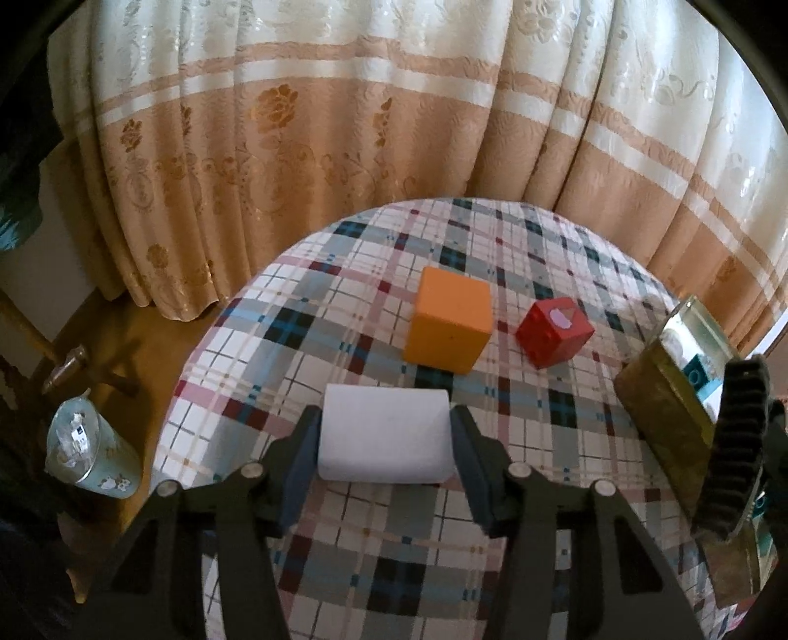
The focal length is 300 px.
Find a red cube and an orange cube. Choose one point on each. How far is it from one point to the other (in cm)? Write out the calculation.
Red cube: at (554, 330), depth: about 15.4 cm
Orange cube: at (449, 332), depth: about 14.1 cm
Gap in the image plane: about 6.7 cm
Depth gap = 15.4 - 14.1 = 1.3 cm
Straight-line distance = sqrt(gap in the image plane^2 + depth gap^2) = sqrt(6.7^2 + 1.3^2) = 6.8 cm
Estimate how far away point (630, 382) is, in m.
0.157
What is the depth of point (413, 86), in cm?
33.5
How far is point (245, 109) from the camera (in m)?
0.324
